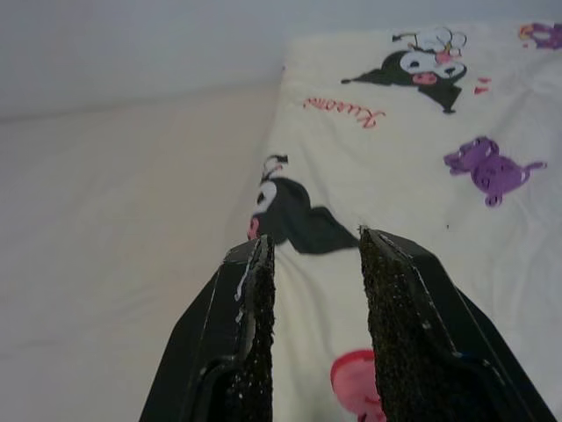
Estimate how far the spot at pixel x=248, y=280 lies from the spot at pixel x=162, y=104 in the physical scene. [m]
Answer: roughly 0.892 m
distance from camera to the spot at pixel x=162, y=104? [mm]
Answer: roughly 874 mm
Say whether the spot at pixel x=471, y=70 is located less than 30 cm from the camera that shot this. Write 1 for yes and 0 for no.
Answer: 0
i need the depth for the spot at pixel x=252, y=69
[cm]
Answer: roughly 85.1 cm
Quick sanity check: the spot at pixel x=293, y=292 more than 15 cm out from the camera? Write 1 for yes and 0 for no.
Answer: 1
